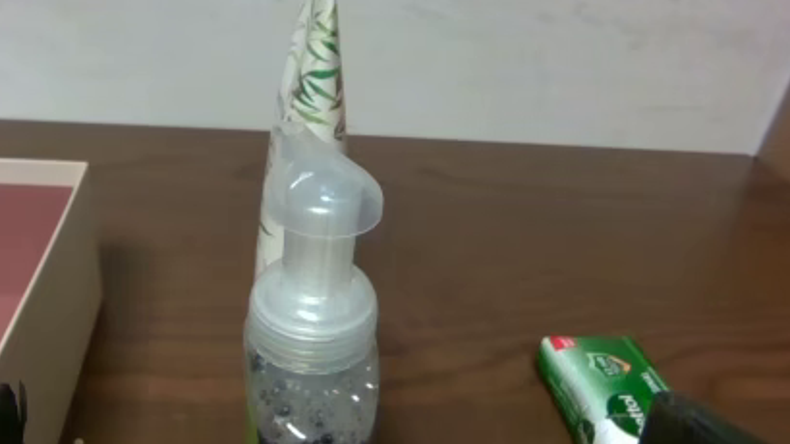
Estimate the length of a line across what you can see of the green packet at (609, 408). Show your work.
Actual size ≈ 5.6 cm
Endpoints: (568, 429), (665, 380)
Size in the image = sqrt((665 - 568)^2 + (429 - 380)^2) = 109 px
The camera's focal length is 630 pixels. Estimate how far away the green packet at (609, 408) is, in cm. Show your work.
Distance = focal length * actual size / size in the image = 630 * 5.6 / 109 = 32.4 cm
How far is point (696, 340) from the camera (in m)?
0.396
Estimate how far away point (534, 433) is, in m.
0.320
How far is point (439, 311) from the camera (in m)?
0.399
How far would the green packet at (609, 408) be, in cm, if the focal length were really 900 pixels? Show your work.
Distance = focal length * actual size / size in the image = 900 * 5.6 / 109 = 46.2 cm
